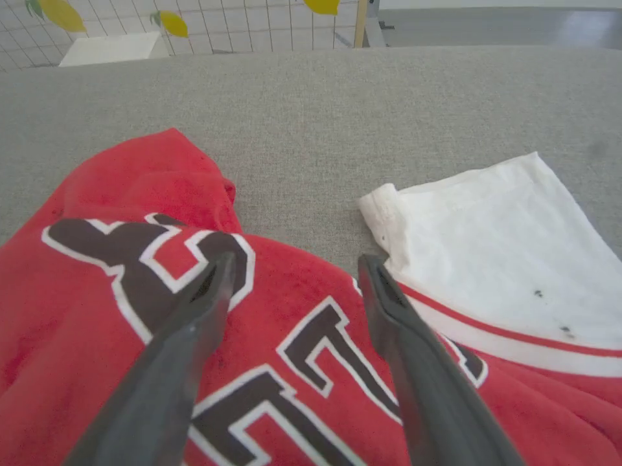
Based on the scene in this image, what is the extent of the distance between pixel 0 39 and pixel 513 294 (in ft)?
3.761

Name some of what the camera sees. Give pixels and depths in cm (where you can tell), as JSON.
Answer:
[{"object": "garment", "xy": [129, 310]}, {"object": "white sleeve", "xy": [505, 259], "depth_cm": 17.2}]

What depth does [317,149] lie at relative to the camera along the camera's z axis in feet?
0.701

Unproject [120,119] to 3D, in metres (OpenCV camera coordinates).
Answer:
(-0.147, -0.088, 0.232)

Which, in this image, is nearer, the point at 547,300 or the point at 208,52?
the point at 547,300

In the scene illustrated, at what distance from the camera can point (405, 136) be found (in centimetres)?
22.1

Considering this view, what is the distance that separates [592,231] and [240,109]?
234 mm

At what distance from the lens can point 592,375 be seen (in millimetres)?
143

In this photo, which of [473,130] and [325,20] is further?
[325,20]

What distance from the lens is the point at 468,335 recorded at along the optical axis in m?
0.150

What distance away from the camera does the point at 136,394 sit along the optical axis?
56mm

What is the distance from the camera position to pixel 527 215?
0.187 m

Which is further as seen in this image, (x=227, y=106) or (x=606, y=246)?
(x=227, y=106)

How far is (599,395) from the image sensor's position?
0.444 feet

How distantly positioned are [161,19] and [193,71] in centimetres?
59.3

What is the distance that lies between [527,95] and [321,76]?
0.157m

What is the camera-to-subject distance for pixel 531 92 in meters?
0.252

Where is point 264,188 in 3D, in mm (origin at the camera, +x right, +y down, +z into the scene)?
(-29, -28, 195)
